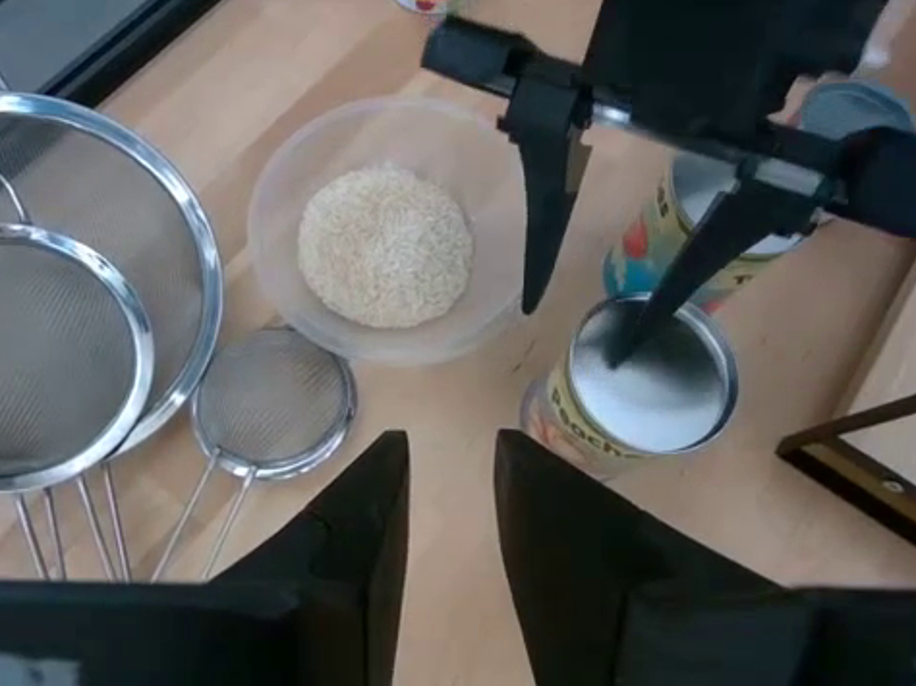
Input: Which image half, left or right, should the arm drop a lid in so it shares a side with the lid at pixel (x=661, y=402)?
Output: Right
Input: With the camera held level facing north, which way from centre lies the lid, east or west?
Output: East
